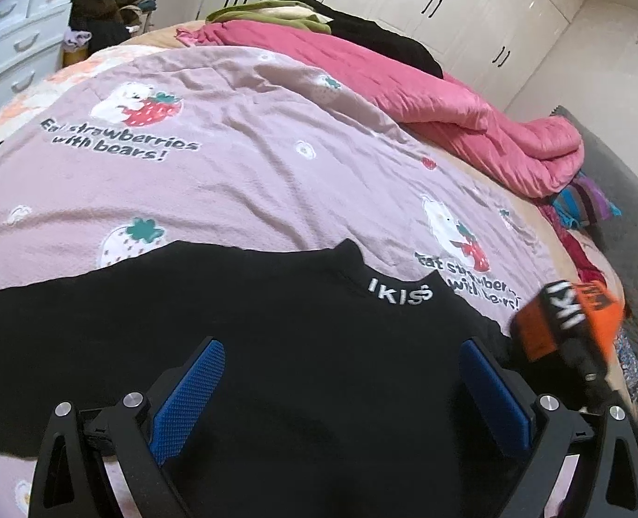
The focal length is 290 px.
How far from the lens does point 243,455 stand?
15.3cm

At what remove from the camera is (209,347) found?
10.6 cm

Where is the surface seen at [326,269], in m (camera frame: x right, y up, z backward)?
(0.008, -0.010, -0.285)

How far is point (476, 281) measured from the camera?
40.8 centimetres

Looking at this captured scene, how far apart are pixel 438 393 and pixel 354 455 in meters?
0.118

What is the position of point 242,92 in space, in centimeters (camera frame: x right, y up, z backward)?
(-14.0, 29.4, -43.6)

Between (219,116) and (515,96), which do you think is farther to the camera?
(515,96)

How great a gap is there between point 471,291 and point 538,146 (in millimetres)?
1189

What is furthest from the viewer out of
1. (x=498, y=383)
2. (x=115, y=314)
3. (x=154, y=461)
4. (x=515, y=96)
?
(x=515, y=96)

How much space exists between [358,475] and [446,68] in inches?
111.31

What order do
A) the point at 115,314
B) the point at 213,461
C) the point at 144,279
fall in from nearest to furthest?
the point at 213,461
the point at 115,314
the point at 144,279

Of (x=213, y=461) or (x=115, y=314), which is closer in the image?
(x=213, y=461)

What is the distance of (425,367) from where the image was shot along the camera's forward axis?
0.871 feet

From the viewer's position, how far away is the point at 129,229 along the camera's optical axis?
0.225m

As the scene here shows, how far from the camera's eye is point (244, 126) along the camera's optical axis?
0.375 meters

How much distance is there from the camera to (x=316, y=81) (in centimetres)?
48.7

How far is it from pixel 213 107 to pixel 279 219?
249 millimetres

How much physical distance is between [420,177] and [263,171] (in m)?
0.353

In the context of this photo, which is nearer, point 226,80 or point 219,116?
point 219,116

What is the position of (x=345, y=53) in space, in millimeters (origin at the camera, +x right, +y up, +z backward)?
(62, 569, -645)

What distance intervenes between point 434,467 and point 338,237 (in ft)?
0.889

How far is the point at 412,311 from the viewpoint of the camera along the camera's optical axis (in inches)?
12.23

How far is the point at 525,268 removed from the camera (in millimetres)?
529
